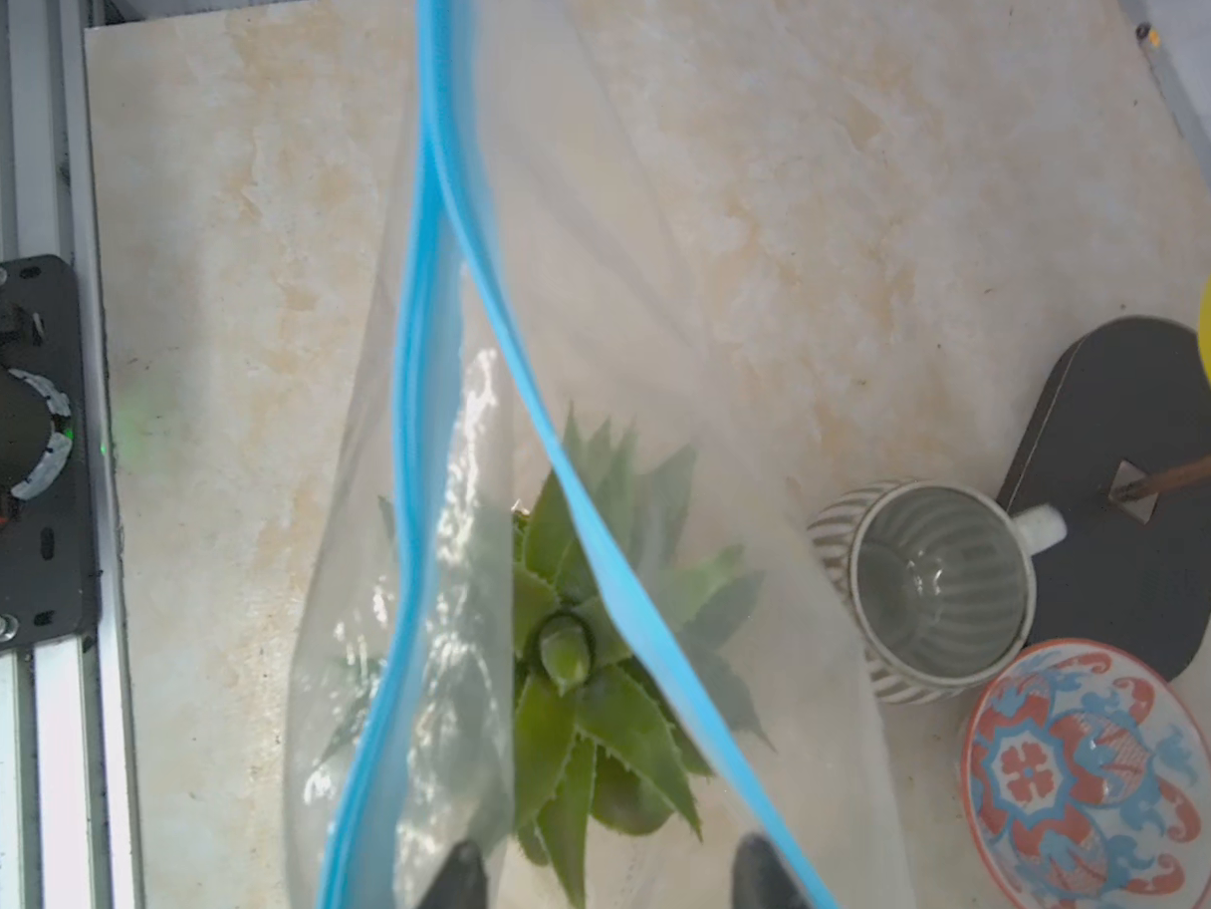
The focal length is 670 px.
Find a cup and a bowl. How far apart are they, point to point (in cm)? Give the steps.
Cup: at (921, 548), depth ≈ 33.5 cm
Bowl: at (1088, 776), depth ≈ 33.0 cm
Offset in the image plane ≈ 13.1 cm
Depth offset = 33.5 - 33.0 = 0.5 cm
Straight-line distance = √(offset in the image plane² + depth offset²) = √(13.1² + 0.5²) = 13.1 cm
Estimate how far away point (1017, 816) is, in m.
0.33
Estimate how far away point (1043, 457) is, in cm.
37.3
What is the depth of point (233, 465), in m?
0.36
